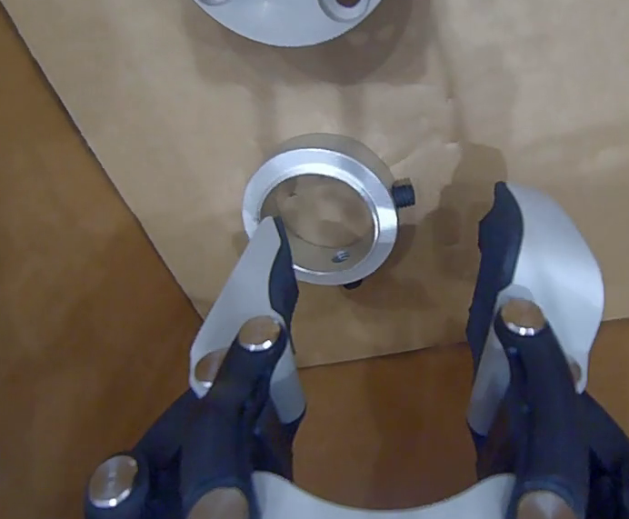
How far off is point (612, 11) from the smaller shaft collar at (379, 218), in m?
Roughly 0.08m.

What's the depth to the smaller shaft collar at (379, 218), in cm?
Roughly 13cm.

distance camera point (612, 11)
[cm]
Roughly 9cm.

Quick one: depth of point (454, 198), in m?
Roughly 0.13m.

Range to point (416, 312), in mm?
Roughly 165mm.

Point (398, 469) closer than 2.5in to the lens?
No.

